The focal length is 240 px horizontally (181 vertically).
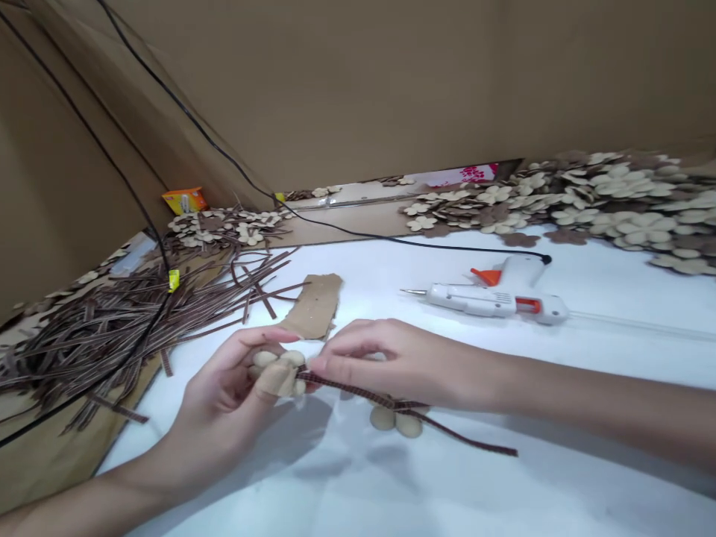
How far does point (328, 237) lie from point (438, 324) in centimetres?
26.3

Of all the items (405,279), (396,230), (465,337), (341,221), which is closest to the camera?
(465,337)

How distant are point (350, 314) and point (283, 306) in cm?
8.7

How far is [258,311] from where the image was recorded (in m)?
0.29

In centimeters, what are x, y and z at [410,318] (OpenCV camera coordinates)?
(5.3, 7.0, 26.3)

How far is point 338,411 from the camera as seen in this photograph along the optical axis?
188 millimetres

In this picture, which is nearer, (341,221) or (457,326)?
(457,326)

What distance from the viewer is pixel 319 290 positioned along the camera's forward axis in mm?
303

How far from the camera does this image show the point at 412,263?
34.6 centimetres

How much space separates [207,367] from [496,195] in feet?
1.58

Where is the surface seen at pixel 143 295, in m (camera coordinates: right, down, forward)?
(-0.311, 0.052, 0.297)

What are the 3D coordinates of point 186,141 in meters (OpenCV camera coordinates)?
(-0.320, -0.316, 0.392)

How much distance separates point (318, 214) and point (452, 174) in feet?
1.06

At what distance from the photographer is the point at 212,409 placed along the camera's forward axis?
0.411 ft

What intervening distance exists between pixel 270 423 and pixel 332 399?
5.5 cm

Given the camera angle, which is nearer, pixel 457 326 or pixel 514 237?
pixel 457 326

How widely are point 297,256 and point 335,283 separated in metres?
0.11

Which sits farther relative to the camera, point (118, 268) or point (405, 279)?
point (118, 268)

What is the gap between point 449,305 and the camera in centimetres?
26.1

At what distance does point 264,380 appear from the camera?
14.2 centimetres

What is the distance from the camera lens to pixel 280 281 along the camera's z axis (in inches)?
13.02

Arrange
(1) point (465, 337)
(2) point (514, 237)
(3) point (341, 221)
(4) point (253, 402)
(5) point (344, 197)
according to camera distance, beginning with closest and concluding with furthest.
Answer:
(4) point (253, 402)
(1) point (465, 337)
(2) point (514, 237)
(3) point (341, 221)
(5) point (344, 197)

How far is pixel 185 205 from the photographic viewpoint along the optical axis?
457 millimetres
